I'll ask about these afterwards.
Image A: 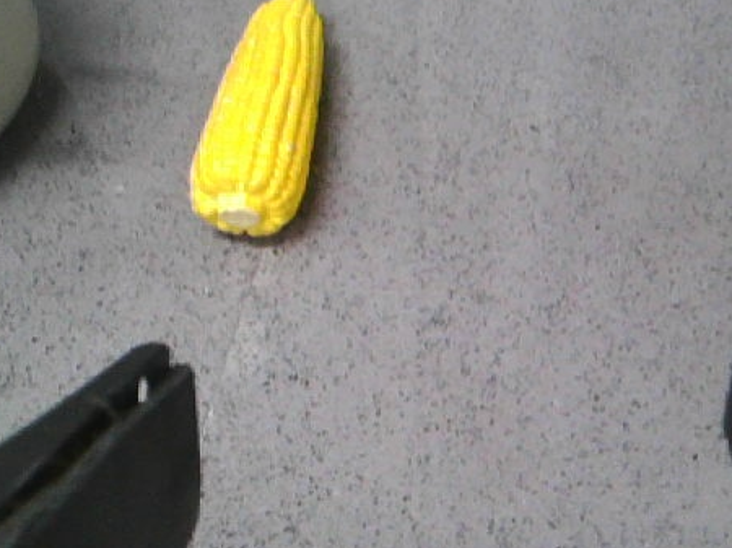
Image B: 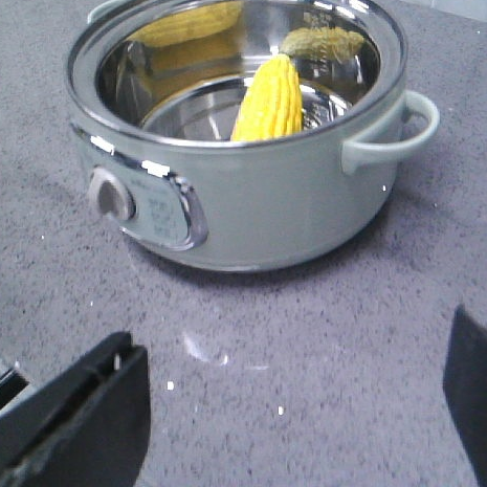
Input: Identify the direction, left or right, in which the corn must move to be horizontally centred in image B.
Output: left
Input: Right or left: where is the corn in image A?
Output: left
